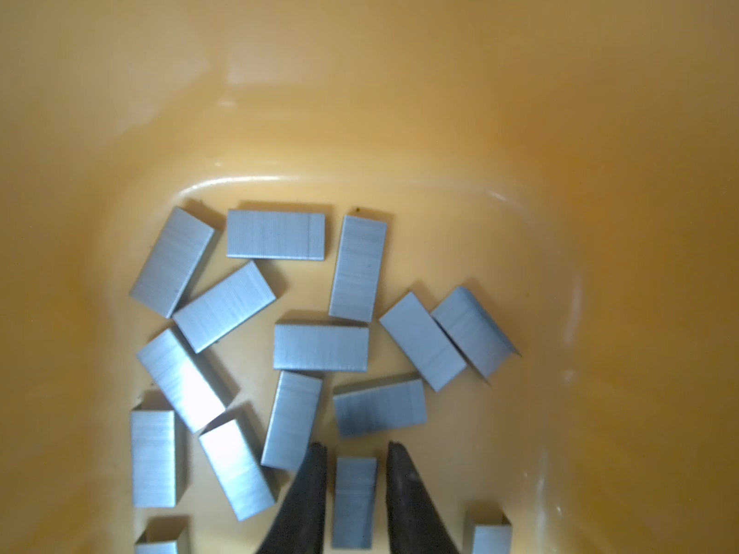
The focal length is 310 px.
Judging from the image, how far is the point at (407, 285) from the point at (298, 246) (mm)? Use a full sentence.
The segment joining the point at (407, 285) and the point at (298, 246) has a length of 34 millimeters.

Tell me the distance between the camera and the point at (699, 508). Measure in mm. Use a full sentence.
Looking through the camera, the point at (699, 508) is about 71 millimeters away.

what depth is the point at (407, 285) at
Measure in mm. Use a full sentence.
From the lens, the point at (407, 285) is about 95 millimeters away.

